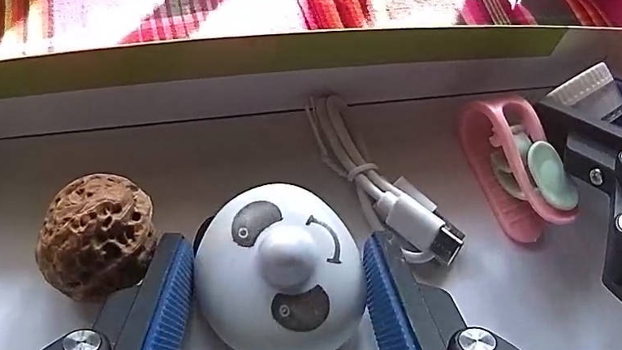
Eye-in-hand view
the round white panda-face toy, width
About 4.0 cm.
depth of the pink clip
About 15.3 cm.
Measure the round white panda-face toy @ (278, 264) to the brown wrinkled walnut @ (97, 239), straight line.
About 4.0 cm.
